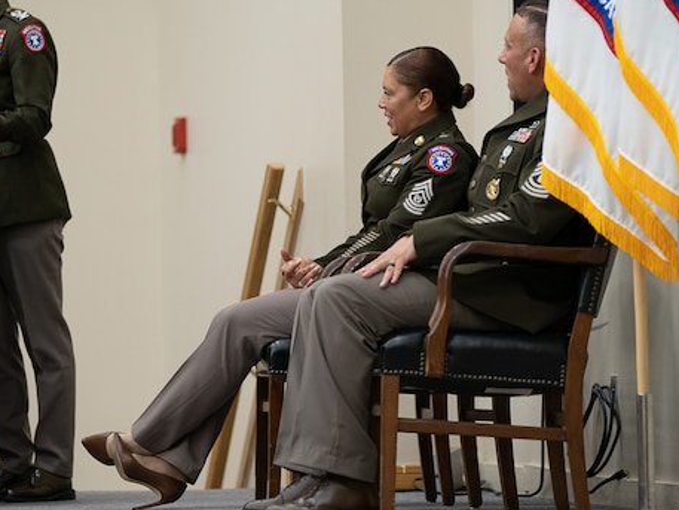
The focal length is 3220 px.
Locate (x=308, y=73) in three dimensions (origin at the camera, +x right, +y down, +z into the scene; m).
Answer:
(-0.11, -0.62, 11.09)

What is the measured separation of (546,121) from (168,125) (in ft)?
22.5

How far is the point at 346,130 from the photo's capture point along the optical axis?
1048 cm

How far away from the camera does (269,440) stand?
26.8 feet

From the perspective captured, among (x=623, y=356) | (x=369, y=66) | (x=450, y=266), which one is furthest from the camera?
(x=369, y=66)

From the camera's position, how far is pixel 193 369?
7.76 metres

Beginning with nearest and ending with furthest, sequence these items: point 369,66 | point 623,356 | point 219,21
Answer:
point 623,356 → point 369,66 → point 219,21

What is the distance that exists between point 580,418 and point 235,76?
5500 millimetres

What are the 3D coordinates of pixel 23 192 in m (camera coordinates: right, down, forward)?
(-0.85, -0.17, 8.59)

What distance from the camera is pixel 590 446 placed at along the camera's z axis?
8860 mm

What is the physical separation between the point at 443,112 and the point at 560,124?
4.16 ft

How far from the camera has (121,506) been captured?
814 cm

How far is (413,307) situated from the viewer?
7121mm

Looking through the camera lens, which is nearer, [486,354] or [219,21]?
[486,354]

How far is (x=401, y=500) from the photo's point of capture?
8.89 meters

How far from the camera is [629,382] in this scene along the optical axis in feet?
28.2

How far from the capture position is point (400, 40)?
10487 mm

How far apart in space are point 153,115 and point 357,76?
3810 mm

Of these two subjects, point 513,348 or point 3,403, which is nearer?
point 513,348

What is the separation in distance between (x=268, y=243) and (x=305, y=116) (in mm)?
673

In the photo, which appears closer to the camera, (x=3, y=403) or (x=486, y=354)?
(x=486, y=354)

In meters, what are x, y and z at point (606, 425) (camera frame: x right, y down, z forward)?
(0.71, 0.45, 8.60)

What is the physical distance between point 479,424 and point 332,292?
43 cm
